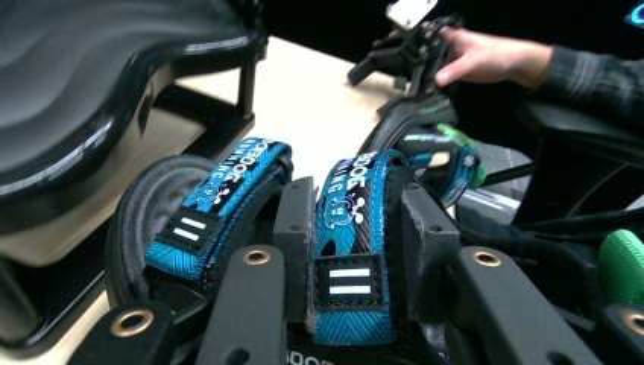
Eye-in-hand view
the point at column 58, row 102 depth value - 15 centimetres
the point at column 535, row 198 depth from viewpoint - 50 centimetres
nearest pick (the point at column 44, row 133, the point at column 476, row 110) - The point at column 44, row 133
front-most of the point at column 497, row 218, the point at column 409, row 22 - The point at column 409, row 22
